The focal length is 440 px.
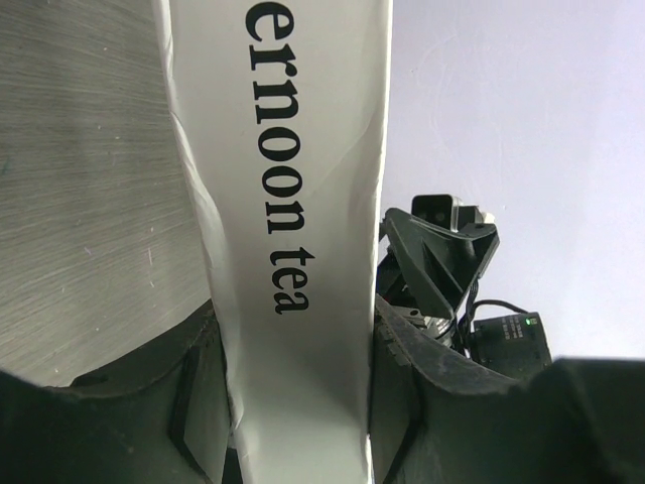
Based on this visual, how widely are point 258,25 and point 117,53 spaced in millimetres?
302

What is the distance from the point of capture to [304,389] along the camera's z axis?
12.1 cm

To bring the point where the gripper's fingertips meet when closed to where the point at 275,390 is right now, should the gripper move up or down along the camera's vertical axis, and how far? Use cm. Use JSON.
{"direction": "down", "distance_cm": 2.3}

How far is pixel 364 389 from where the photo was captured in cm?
12.2

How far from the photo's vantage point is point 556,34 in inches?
25.77

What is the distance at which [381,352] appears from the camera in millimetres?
103

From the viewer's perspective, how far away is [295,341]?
11.4 centimetres

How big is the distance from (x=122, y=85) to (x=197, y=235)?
0.185 meters

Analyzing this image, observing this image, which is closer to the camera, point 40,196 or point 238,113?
point 238,113

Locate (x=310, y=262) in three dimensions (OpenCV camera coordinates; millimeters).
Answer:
(-3, 5, 105)

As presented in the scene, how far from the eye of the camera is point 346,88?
0.290ft

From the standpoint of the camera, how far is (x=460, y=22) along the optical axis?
2.211 feet

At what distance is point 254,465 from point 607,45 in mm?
759

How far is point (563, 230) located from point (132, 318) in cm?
65.7

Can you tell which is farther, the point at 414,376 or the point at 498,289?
the point at 498,289

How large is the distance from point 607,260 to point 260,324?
76.3 cm

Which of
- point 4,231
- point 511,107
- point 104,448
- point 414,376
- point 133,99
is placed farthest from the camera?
point 511,107

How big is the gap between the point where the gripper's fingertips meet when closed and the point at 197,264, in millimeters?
362

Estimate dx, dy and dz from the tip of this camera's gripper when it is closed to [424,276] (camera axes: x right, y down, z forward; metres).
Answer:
(0.072, 0.003, 0.123)

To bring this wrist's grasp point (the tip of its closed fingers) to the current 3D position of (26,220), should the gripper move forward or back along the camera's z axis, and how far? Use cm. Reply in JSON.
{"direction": "forward", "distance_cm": 10.7}

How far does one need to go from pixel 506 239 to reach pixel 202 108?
0.725 meters

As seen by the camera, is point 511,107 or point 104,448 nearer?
point 104,448

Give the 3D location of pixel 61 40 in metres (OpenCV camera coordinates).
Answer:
(-0.169, -0.130, 0.273)

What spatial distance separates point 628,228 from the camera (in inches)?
27.35

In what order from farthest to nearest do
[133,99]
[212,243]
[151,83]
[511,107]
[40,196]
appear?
[511,107] > [151,83] > [133,99] > [40,196] > [212,243]

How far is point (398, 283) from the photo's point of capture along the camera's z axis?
0.339 m

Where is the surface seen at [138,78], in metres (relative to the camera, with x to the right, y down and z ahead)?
(-0.154, -0.137, 0.356)
